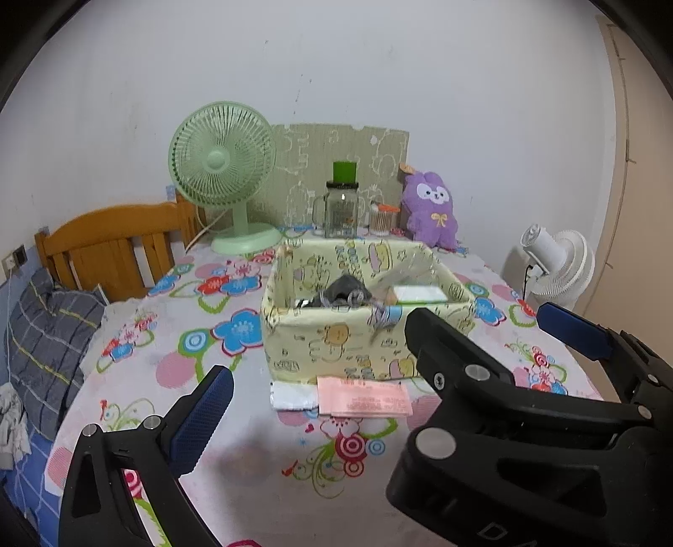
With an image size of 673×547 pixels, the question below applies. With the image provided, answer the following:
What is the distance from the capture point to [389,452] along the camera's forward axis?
192 mm

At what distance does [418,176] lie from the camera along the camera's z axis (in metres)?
0.609

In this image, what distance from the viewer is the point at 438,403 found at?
0.777 ft

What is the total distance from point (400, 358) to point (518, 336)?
8.96 inches

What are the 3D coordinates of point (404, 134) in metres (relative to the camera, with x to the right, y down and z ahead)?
(0.172, -0.424, 0.580)

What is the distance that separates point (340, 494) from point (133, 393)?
9.73 inches

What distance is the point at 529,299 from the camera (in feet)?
2.338

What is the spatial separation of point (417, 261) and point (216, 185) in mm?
375

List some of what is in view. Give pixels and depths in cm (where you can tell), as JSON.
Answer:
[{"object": "green desk fan", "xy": [223, 177], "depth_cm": 40.2}, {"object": "white-and-green pack", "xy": [421, 293], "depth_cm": 22.4}, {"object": "swab holder", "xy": [384, 219], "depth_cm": 62.0}, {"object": "white packet", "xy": [292, 394], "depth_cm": 22.4}, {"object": "grey sock", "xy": [343, 290], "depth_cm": 24.9}, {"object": "pillow", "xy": [46, 341]}]

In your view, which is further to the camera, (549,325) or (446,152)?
(446,152)

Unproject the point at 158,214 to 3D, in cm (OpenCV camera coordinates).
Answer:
(-51.9, -22.9, 58.6)

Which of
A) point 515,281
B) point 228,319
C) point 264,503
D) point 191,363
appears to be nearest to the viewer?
point 264,503

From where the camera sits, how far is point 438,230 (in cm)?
57.1

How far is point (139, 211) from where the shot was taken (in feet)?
1.874

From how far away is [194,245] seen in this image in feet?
2.060

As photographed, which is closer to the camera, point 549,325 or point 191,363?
point 549,325

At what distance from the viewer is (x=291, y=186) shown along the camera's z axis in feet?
2.087

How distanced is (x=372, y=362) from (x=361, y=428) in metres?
0.064
